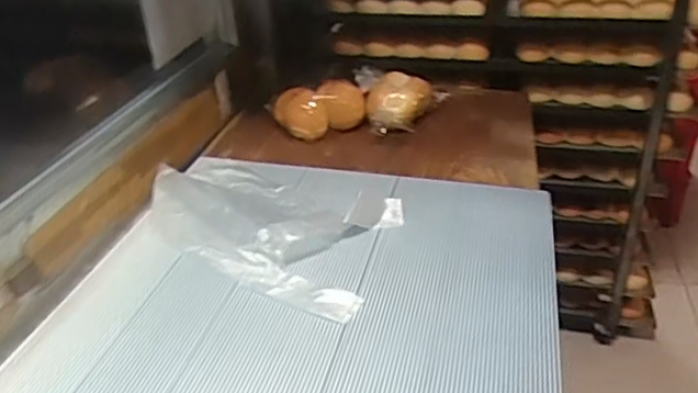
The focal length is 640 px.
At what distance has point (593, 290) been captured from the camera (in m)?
1.690

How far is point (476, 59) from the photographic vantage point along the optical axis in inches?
62.24

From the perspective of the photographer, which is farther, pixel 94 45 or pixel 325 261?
pixel 94 45

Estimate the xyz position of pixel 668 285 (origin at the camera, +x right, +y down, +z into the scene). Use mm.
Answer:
(964, 269, 1937)

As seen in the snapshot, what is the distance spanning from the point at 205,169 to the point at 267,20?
482 mm

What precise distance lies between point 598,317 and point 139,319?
1304 mm

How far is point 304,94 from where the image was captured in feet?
4.315

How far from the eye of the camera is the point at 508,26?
1.510m

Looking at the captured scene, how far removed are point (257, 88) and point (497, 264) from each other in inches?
32.25

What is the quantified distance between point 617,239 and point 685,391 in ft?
1.363

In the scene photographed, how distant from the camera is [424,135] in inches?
48.35

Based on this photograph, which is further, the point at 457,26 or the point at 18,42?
the point at 18,42

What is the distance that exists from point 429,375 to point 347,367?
3.76 inches

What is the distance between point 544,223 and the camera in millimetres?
948

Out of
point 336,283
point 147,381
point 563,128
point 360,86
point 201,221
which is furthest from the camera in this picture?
point 563,128

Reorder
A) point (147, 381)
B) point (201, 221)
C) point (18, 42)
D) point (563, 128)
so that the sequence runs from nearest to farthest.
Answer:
1. point (147, 381)
2. point (201, 221)
3. point (563, 128)
4. point (18, 42)

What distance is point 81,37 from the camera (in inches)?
69.63

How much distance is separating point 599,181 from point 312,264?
3.134 ft

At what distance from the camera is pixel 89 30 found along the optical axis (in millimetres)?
1762

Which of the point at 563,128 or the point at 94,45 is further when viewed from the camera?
the point at 94,45

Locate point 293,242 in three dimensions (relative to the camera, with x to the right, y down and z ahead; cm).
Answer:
(-7.6, 6.3, 88.6)

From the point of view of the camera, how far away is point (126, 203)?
3.308 feet

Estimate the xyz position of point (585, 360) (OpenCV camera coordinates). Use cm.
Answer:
(61.5, 42.7, 167.3)
